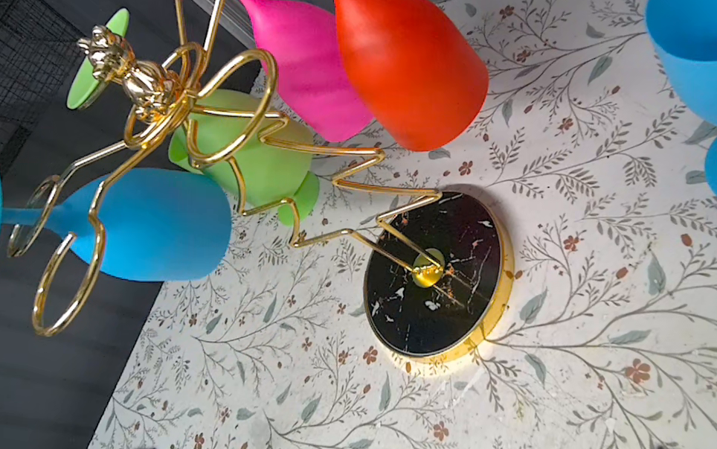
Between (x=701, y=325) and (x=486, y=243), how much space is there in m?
0.172

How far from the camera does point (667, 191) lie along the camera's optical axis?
0.366 m

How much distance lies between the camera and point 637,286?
1.169ft

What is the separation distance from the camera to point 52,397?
79.1cm

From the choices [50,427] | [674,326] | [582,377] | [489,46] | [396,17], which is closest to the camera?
[396,17]

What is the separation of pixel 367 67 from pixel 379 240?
0.796ft

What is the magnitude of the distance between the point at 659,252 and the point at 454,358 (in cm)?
18.2

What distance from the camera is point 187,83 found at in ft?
0.946

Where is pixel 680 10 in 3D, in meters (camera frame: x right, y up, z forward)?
(0.184, 0.114, 0.262)

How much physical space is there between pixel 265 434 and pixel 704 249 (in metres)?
0.445

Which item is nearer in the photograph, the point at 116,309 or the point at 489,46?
the point at 489,46

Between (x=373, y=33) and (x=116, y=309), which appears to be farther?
(x=116, y=309)

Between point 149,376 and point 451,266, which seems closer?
point 451,266

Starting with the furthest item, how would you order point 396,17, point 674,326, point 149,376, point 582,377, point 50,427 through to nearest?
point 50,427, point 149,376, point 582,377, point 674,326, point 396,17

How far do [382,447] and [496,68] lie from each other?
0.377 m

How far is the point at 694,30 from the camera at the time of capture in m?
0.267

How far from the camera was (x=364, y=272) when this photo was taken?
54.7 centimetres

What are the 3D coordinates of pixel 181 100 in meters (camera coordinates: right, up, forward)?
(-0.095, 0.064, 0.280)

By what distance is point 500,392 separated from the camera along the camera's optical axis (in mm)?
397

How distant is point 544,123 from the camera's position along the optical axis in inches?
18.42

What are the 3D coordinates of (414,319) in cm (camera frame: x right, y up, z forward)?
(5.3, -7.9, 45.7)

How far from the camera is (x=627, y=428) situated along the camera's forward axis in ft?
1.078

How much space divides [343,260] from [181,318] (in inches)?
11.99
